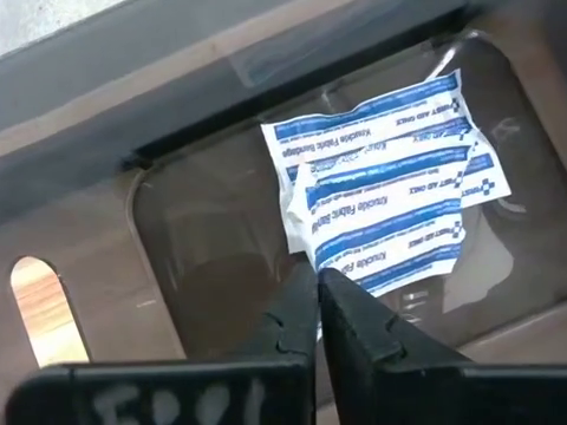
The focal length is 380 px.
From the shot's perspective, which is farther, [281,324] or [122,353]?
[122,353]

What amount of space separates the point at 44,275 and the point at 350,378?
154 mm

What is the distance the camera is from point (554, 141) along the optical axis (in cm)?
16.0

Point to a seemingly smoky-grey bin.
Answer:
[49, 155]

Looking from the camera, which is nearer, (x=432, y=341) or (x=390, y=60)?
(x=432, y=341)

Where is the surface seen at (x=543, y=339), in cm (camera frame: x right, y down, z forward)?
(10.8, 5.3, 15.6)

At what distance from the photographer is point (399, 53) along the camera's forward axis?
169 mm

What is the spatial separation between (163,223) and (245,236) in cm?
3.7

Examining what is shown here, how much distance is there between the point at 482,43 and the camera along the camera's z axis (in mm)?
167

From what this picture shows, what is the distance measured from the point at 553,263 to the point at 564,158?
0.045m

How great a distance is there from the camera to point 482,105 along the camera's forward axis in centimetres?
16.4

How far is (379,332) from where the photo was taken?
0.068 metres

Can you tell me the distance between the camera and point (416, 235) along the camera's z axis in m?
0.156

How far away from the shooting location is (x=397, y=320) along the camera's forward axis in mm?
74

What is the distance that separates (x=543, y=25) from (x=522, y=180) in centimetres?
6.6

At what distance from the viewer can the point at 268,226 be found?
0.541 ft

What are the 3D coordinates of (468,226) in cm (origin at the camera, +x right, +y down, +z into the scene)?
(7.7, 0.6, 15.9)

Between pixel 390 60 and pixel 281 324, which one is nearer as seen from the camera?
pixel 281 324
